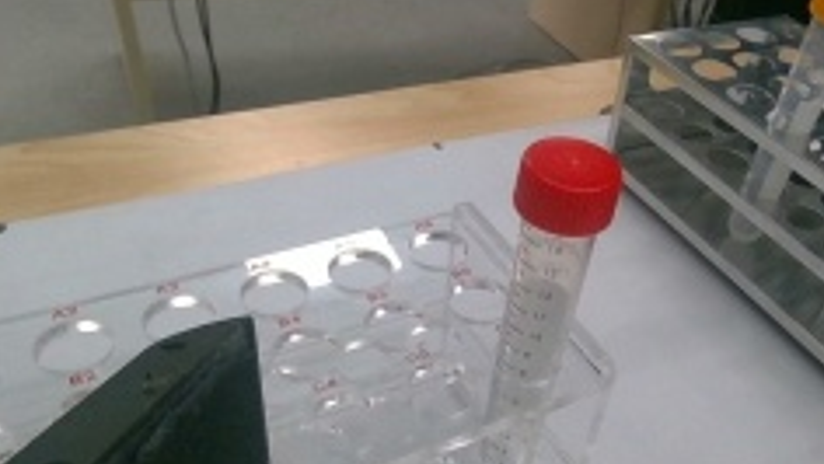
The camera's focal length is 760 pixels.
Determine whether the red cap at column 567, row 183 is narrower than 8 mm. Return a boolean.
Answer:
False
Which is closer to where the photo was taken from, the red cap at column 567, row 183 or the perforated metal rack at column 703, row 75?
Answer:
red cap
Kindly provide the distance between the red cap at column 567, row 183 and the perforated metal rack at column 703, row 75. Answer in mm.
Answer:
205
